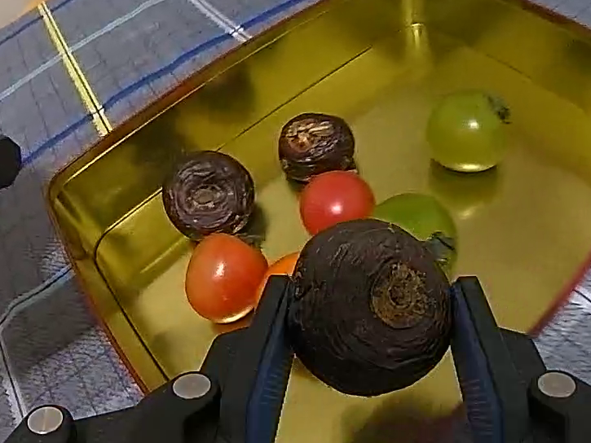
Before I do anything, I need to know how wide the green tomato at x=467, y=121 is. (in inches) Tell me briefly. Edge to edge, the green tomato at x=467, y=121 spans 1.4 inches.
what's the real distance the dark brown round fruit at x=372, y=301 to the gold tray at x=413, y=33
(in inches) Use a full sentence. The distance of the dark brown round fruit at x=372, y=301 from the gold tray at x=413, y=33 is about 8.9 inches.
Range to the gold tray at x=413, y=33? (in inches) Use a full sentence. The distance between the lens and the gold tray at x=413, y=33 is 11.7 inches.
